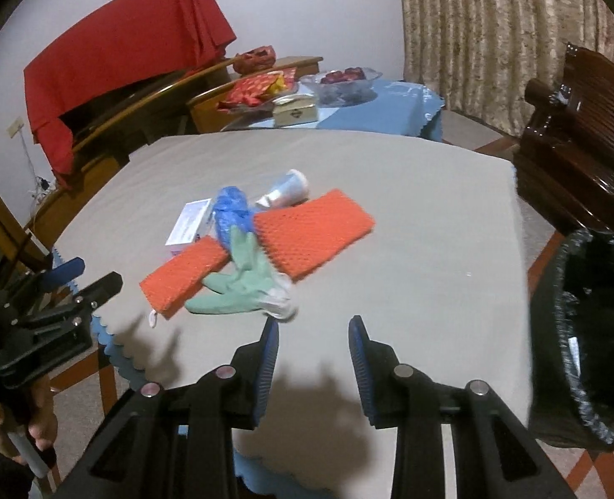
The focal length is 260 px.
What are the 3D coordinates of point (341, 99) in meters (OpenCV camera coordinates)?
(0.105, -0.465, 0.699)

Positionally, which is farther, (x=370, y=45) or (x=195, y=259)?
(x=370, y=45)

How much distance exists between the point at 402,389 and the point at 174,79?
1.54 m

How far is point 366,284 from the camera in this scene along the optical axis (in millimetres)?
293

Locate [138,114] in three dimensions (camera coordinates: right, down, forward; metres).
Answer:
(-0.932, -0.751, 1.053)

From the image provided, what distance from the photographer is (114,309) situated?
343 mm

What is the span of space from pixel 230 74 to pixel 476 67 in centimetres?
190.4

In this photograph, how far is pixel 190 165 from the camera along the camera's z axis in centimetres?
62.7

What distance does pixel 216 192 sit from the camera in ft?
1.62

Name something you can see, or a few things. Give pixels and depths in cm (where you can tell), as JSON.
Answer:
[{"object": "glove", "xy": [238, 286], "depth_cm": 30.6}, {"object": "black-lined bin", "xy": [586, 349]}, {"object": "dark wooden armchair", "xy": [586, 139]}]

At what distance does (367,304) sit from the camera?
27.6 cm

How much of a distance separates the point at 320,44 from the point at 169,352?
2192 millimetres

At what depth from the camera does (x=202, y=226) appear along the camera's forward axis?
0.40 meters

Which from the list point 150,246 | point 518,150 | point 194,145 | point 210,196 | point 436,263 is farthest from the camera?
point 518,150

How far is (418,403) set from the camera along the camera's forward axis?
57 millimetres

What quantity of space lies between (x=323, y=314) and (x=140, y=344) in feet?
0.86

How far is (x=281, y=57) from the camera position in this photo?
1.52 meters

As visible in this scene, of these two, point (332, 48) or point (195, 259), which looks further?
point (332, 48)
